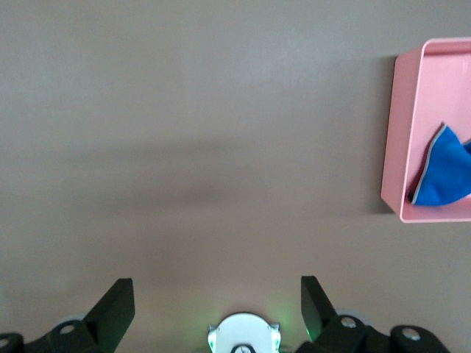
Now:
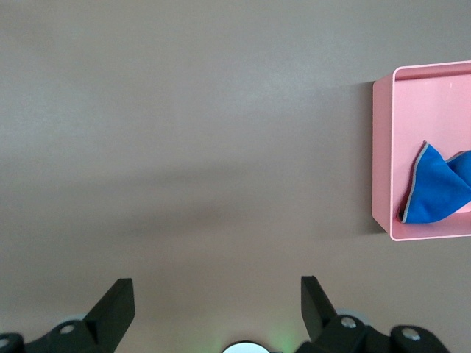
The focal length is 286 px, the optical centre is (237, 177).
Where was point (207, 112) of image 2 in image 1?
[219, 78]
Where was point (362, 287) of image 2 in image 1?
[363, 266]
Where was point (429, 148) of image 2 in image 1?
[446, 130]
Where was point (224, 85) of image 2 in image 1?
[238, 50]
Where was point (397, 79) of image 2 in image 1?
[425, 54]
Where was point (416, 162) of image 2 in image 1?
[432, 144]
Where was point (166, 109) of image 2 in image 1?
[176, 73]
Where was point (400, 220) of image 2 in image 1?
[409, 202]
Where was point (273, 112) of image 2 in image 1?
[288, 82]
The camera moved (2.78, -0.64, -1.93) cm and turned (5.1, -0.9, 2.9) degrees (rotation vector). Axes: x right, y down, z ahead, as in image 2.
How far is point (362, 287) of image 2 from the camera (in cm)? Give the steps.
Match in image 1: (363, 266)
Lens distortion: small
Without the rotation = (363, 266) rotated by (-5.1, 0.9, -2.9) degrees = (378, 289)
Shift in x = 378 − 362 = 16 px
Pixels from centre = 378 − 237 = 141 px
Depth = (focal length × move right − pixels from centre × move ahead) / shift = (286 × 2.78 − 141 × (-1.93)) / 16 = (795.08 − (-272.13)) / 16 = 1067.21 / 16 = 66.7 cm
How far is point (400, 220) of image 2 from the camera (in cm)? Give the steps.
Match in image 1: (409, 202)
Lens distortion: small
Without the rotation = (409, 202) rotated by (-5.1, 0.9, -2.9) degrees = (419, 219)
Shift in x = 419 − 400 = 19 px
Pixels from centre = 419 − 237 = 182 px
Depth = (focal length × move right − pixels from centre × move ahead) / shift = (286 × 2.78 − 182 × (-1.93)) / 19 = (795.08 − (-351.26)) / 19 = 1146.34 / 19 = 60.3 cm
